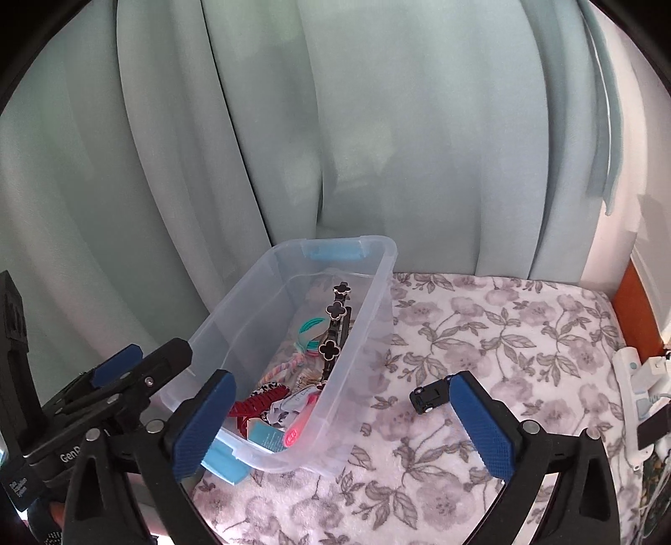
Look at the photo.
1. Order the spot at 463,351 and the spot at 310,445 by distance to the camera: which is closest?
The spot at 310,445
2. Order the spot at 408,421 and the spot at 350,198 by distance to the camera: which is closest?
The spot at 408,421
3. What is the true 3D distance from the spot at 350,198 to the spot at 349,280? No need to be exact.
0.13 m
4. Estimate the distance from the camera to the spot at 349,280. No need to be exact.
0.41 m
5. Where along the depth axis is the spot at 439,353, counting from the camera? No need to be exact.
0.36 m
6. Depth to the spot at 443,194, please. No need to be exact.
0.35 m
